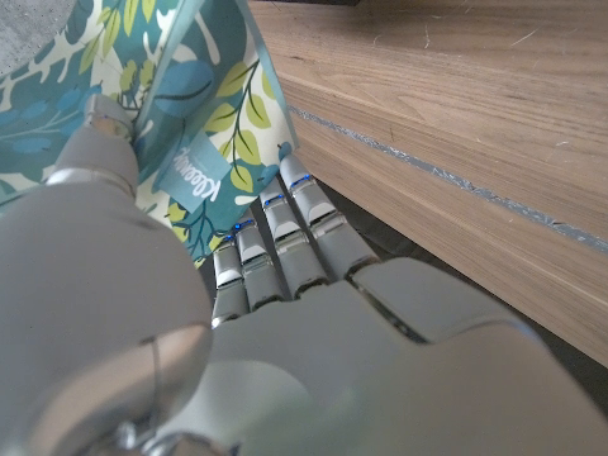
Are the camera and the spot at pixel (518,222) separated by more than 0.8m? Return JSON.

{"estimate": false}

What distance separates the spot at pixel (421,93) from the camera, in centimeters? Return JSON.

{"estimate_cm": 31.8}

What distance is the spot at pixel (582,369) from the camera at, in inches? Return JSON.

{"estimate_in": 19.0}

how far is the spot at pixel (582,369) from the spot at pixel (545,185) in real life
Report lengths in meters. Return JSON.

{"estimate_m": 0.346}

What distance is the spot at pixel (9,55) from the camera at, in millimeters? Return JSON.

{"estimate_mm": 608}

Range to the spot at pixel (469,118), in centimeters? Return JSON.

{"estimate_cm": 30.0}

